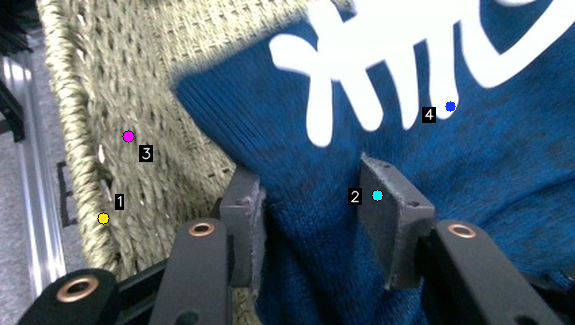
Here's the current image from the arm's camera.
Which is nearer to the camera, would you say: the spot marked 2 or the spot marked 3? the spot marked 2
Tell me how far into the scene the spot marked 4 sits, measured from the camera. about 131 mm
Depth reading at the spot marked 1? about 80 mm
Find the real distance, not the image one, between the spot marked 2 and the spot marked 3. about 97 mm
